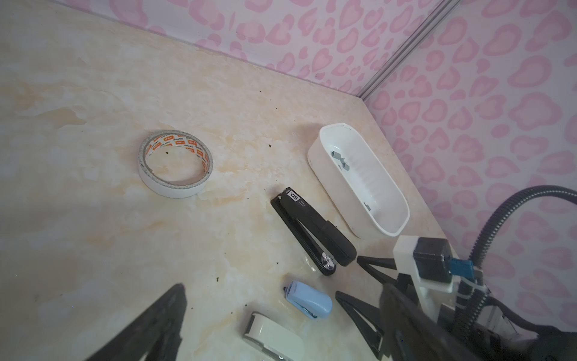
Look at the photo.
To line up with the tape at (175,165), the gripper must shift left.
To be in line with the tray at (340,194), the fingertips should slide twelve centimetres to the right.
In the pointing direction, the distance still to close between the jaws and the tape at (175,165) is twenty-one centimetres.
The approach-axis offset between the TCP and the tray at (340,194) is twenty-nine centimetres.
